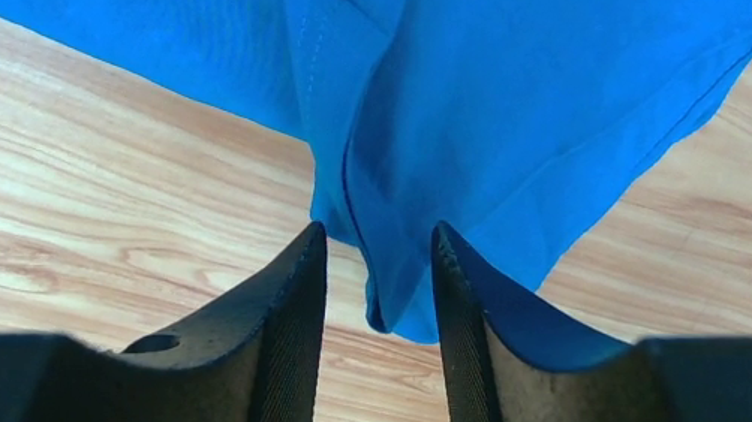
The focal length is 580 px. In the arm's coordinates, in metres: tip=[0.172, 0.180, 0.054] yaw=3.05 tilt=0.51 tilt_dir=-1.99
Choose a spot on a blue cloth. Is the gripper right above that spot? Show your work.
Blue cloth: pixel (489, 2)
Spot straight below the gripper: (377, 234)
Gap right in the image ≈ 0.030 m
Gap up in the image ≈ 0.057 m
Image right, in the arm's axes = (cos(yaw), sin(yaw)) = (cos(3.05), sin(3.05)) = (-0.996, 0.091)
Image up, in the arm's axes = (-sin(yaw), cos(yaw)) = (-0.091, -0.996)
Move = gap right × image right + gap up × image up = 0.030 × (-0.996, 0.091) + 0.057 × (-0.091, -0.996) = (-0.035, -0.054) m
New position = tip + move = (0.172, 0.180) + (-0.035, -0.054) = (0.137, 0.126) m
Distance to move = √((-0.035)² + (-0.054)²) = 0.064 m
Lined up (within 0.02 m)? 0.064 ≥ 0.02, so no
